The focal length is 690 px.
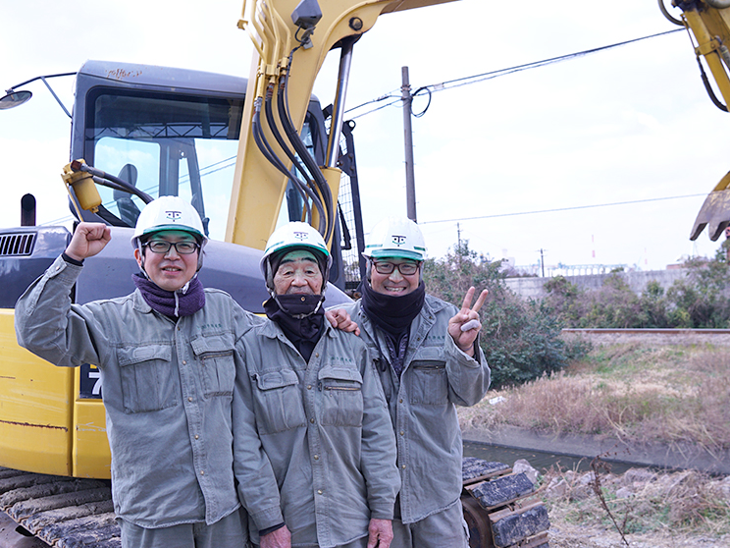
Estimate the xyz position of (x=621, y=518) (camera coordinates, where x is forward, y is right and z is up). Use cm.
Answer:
(608, 230, -218)

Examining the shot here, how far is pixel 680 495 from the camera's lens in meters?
6.20

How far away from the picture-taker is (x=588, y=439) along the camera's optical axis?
9.80m

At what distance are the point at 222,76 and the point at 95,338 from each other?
10.1 feet

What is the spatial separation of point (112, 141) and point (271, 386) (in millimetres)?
2845

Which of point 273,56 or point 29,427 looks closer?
point 29,427

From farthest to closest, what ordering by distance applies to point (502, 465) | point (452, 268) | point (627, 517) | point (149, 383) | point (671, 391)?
point (452, 268) → point (671, 391) → point (627, 517) → point (502, 465) → point (149, 383)

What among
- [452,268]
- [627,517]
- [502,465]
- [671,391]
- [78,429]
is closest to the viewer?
[78,429]

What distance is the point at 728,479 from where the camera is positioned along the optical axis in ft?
23.5

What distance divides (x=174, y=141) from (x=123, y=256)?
5.05 ft

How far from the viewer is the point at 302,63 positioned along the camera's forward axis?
16.0 feet

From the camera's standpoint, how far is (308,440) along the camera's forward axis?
8.27ft

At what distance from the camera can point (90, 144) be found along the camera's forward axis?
182 inches

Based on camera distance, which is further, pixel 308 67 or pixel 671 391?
pixel 671 391

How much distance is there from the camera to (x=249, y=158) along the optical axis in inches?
184

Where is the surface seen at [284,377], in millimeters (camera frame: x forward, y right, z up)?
(2523, -295, -378)

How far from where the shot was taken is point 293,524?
2.45 m

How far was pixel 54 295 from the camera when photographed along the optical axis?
7.34 ft

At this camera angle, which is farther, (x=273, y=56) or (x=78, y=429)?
(x=273, y=56)

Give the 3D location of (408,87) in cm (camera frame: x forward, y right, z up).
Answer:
(1767, 113, 478)

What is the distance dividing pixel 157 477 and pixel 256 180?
2.65 metres

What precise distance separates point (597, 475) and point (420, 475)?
389 cm

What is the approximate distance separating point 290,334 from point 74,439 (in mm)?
1458
